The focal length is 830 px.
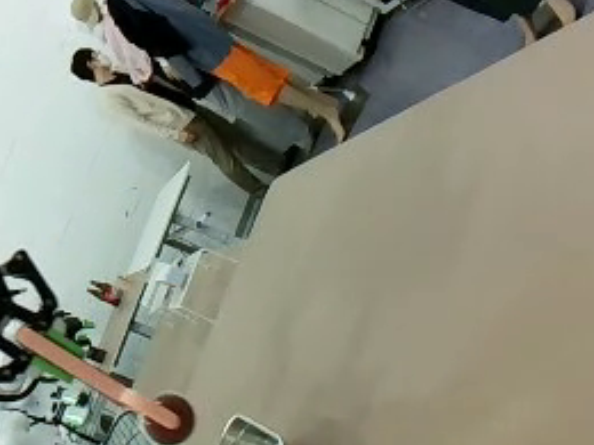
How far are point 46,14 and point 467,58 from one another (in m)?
2.506

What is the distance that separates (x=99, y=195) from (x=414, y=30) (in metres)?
2.001

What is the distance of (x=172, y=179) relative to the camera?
4.854 metres

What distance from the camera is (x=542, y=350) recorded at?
1.526 feet

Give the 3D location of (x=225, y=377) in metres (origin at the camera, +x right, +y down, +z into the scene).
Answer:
(-0.094, 0.205, 1.084)

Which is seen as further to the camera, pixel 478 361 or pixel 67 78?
pixel 67 78

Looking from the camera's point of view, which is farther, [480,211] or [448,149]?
[448,149]

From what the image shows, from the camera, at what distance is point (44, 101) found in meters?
4.530

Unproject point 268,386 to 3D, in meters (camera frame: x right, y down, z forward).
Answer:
(-0.030, 0.181, 0.904)

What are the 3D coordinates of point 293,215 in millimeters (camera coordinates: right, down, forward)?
(-4, -9, 1122)

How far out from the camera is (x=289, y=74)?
4.546 m

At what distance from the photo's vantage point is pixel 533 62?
626 millimetres

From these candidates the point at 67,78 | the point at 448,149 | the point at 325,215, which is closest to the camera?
the point at 448,149

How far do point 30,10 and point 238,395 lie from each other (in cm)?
404.5

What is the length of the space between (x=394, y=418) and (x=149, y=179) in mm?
4330

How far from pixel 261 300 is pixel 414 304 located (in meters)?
0.460

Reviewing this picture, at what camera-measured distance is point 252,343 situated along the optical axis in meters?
1.025

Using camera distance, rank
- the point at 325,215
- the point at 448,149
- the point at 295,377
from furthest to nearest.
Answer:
the point at 325,215 > the point at 295,377 > the point at 448,149

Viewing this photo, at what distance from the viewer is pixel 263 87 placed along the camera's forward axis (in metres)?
4.369

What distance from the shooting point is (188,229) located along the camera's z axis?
15.431 ft

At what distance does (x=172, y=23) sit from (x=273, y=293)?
3422 millimetres

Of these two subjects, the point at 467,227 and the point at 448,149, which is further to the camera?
the point at 448,149

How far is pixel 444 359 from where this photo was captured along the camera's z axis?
0.570m
